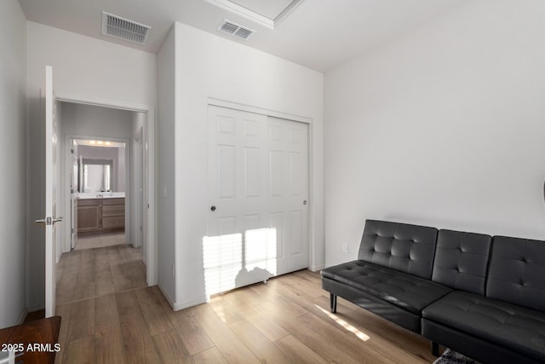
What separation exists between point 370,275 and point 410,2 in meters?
2.42

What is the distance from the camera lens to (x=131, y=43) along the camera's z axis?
292 cm

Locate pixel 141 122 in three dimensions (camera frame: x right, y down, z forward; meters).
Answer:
(-1.91, -0.87, 3.82)

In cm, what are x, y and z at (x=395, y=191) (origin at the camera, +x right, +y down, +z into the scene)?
(134, 10, 285)

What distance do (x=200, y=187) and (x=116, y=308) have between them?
4.72 feet

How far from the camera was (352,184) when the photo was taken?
3.32 meters

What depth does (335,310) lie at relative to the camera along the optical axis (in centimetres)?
248

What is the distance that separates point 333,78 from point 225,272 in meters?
2.88

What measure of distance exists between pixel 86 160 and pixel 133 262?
4.56 metres

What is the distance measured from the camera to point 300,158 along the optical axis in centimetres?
362

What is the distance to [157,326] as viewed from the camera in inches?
89.0

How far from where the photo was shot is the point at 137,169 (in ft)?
15.4

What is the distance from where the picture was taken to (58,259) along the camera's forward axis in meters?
4.04

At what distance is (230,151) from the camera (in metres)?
2.96

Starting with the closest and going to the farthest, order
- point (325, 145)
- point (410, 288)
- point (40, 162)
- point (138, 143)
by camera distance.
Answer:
point (410, 288) → point (40, 162) → point (325, 145) → point (138, 143)

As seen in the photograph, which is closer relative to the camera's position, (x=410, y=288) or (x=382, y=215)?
(x=410, y=288)

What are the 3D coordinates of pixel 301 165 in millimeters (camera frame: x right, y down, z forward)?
(395, -224, 3629)

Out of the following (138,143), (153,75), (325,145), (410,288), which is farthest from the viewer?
(138,143)

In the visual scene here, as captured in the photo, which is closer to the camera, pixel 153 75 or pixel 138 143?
pixel 153 75

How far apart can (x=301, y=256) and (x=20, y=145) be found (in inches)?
127

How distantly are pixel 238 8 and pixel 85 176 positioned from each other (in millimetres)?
6791

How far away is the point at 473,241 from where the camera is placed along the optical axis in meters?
2.10

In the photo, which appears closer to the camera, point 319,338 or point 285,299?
point 319,338
